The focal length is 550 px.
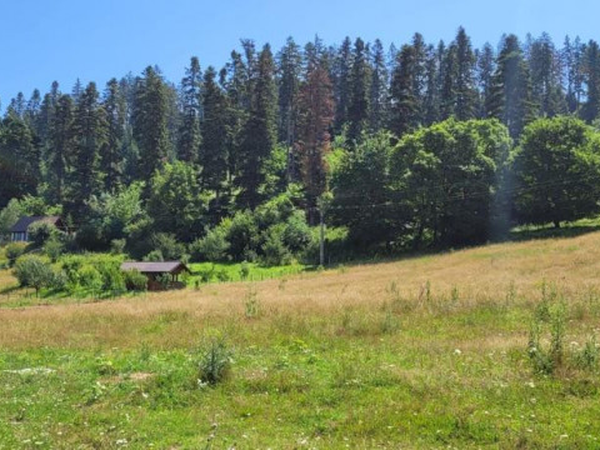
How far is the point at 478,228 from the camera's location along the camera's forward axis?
190 feet

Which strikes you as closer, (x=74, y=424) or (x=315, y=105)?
(x=74, y=424)

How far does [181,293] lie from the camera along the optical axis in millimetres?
36477

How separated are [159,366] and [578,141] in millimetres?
58621

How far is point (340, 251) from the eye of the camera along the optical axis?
2345 inches

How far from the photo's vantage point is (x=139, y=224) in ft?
226

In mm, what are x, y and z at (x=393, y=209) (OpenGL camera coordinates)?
(9371, 1603, -58263)

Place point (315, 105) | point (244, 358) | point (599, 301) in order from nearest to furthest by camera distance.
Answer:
point (244, 358)
point (599, 301)
point (315, 105)

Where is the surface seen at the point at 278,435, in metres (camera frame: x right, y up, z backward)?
(-0.33, -3.09, -8.15)

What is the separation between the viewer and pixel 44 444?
24.5 ft

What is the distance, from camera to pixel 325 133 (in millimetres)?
73960

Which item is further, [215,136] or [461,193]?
[215,136]

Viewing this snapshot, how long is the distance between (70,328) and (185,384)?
1128 centimetres

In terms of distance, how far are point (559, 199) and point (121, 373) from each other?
5427 centimetres

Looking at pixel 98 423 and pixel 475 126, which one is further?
pixel 475 126

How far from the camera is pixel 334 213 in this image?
198 feet

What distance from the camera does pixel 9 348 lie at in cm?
1670

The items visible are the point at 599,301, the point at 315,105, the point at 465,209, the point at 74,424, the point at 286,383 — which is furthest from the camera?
the point at 315,105

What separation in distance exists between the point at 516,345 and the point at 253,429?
737 centimetres

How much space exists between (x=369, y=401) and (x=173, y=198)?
61.1 m

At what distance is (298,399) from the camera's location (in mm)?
10010

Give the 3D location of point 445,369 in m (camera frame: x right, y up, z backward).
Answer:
(2.89, -2.90, -11.58)

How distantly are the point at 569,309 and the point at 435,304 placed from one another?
166 inches
